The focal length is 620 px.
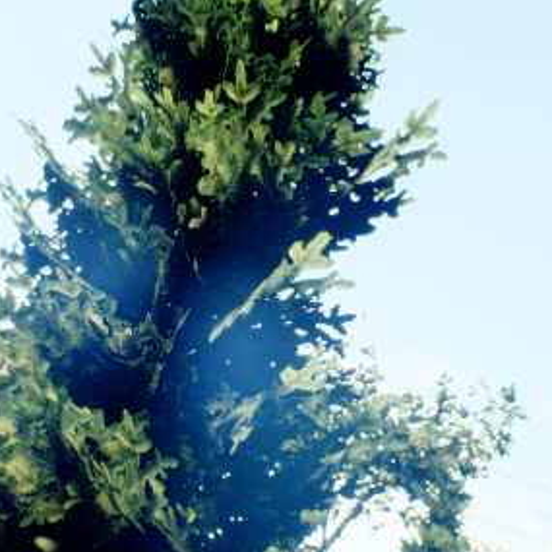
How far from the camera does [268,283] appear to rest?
16.4 feet

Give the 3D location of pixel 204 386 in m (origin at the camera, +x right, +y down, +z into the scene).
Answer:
(-0.73, 1.07, 5.93)

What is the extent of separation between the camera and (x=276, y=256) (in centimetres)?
574

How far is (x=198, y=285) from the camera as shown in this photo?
209 inches

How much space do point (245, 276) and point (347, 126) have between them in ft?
4.98

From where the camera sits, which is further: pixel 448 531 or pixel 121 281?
pixel 448 531

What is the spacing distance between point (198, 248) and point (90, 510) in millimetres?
2592

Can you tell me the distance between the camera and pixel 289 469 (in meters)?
5.14

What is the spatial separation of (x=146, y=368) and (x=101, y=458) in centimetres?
77

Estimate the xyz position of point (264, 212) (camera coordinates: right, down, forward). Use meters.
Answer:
(-0.15, -0.54, 5.37)

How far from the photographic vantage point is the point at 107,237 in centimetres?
536

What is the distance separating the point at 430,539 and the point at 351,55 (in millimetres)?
21170

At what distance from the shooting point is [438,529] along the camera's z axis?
23.6 meters

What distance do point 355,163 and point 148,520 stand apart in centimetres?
404

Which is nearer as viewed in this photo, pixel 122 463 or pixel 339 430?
pixel 122 463

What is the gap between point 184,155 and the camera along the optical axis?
18.2 feet

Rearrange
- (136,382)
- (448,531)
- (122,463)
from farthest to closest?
(448,531)
(136,382)
(122,463)

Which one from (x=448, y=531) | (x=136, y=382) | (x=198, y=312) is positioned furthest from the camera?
(x=448, y=531)

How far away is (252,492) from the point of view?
4.48m

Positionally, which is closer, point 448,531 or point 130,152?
point 130,152

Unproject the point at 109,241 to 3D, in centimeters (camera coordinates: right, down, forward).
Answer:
(-148, -31, 525)

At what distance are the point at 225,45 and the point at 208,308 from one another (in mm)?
2403

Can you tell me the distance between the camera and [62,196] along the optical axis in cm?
595
